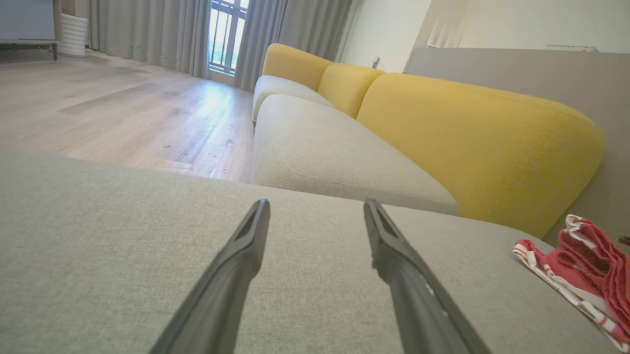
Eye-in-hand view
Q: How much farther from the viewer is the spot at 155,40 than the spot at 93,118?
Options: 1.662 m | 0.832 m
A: 1.662 m
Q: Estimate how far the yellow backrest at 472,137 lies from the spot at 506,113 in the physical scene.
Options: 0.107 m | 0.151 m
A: 0.107 m
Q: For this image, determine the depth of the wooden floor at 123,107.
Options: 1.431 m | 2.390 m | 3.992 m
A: 1.431 m
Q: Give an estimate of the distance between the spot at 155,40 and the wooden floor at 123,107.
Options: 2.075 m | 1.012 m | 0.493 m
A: 2.075 m
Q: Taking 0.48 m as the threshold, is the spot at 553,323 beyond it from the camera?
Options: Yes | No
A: No
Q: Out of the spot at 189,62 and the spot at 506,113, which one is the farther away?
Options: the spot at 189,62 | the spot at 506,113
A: the spot at 189,62
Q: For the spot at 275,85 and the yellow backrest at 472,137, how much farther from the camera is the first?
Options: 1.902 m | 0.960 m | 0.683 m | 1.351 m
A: 0.960 m
